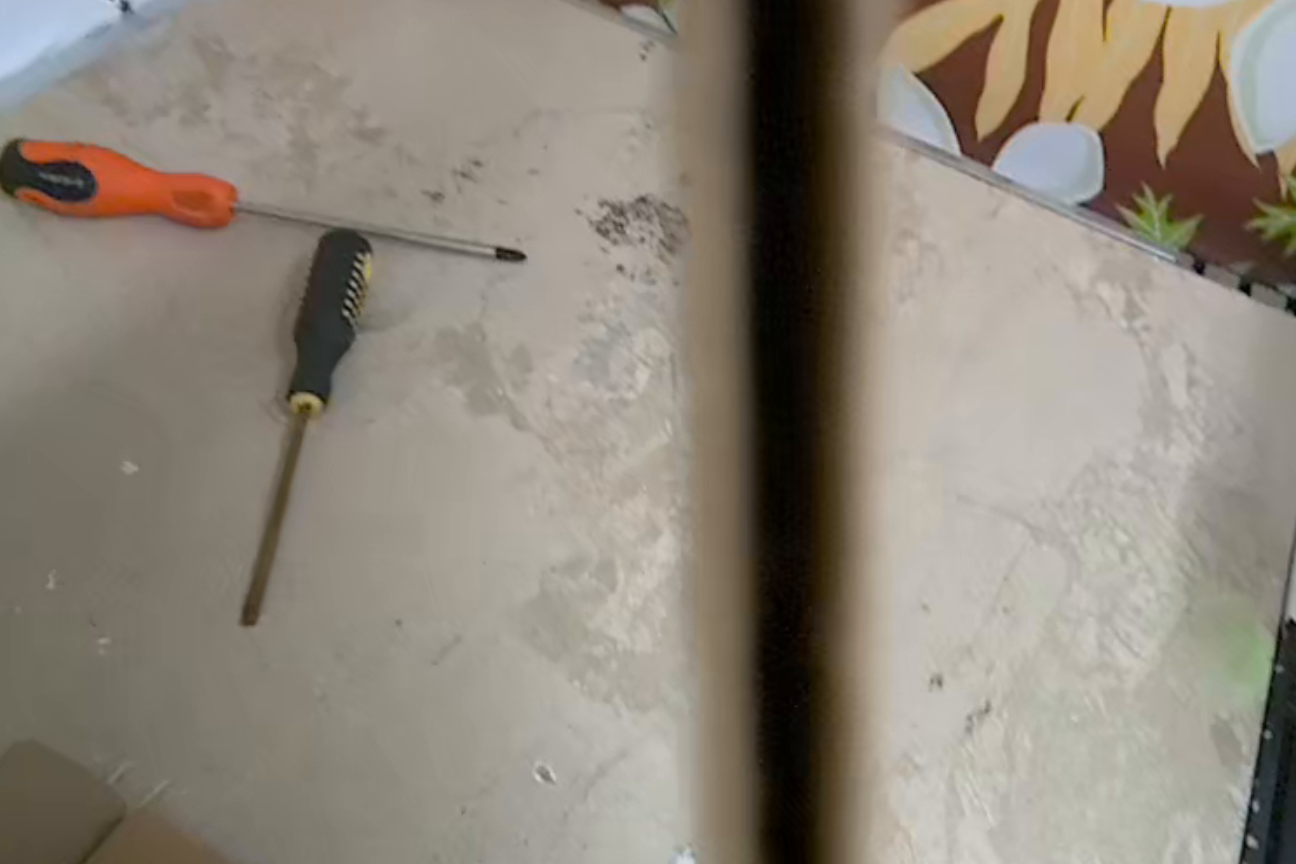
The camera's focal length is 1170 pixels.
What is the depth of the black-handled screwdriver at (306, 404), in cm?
53.0
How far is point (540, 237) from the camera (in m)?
0.637
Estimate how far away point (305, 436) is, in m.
0.527
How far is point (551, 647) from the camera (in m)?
0.475
